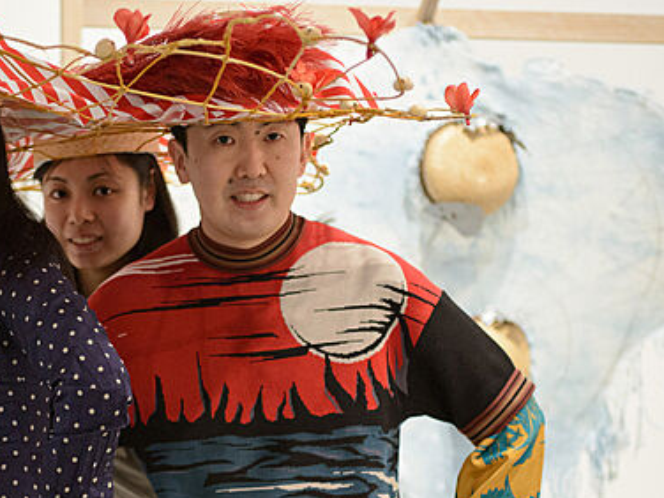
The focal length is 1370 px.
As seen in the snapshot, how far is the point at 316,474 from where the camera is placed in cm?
159

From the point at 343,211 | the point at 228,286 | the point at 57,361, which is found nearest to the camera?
the point at 57,361

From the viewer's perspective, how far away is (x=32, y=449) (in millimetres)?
1447

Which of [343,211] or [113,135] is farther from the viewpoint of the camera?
[343,211]

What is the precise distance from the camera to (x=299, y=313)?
1.63 m

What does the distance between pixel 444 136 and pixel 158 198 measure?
1035 mm

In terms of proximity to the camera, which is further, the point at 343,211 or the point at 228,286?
the point at 343,211

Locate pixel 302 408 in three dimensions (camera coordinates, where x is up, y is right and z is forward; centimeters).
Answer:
(-19, -3, 160)

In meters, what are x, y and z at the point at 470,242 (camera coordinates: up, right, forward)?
(0.01, 0.31, 3.15)

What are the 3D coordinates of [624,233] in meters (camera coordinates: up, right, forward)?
(0.03, 0.65, 3.14)

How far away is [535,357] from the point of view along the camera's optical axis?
314cm

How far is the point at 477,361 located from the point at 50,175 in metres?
0.78

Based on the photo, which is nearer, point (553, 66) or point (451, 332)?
point (451, 332)

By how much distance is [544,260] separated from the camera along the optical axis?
3.14 meters

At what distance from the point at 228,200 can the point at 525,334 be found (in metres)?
1.66

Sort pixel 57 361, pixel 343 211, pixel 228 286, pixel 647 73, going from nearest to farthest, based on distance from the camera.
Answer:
pixel 57 361 < pixel 228 286 < pixel 343 211 < pixel 647 73

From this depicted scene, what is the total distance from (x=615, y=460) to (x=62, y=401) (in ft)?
6.77

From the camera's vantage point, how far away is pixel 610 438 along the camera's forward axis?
10.4 ft

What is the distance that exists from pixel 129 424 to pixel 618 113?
187 cm

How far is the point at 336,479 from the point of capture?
62.6 inches

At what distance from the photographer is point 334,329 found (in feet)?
5.36

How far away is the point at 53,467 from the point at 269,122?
0.47 metres

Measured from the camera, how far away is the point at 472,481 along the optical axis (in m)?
1.71
